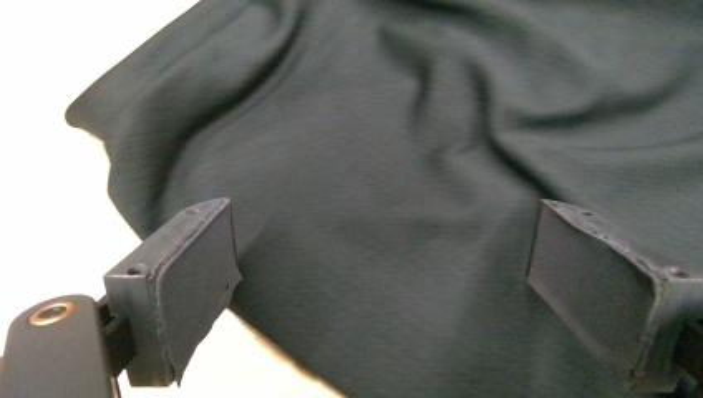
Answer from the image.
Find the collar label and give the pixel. not in this picture
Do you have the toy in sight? no
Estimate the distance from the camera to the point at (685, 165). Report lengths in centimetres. around 12.2 centimeters
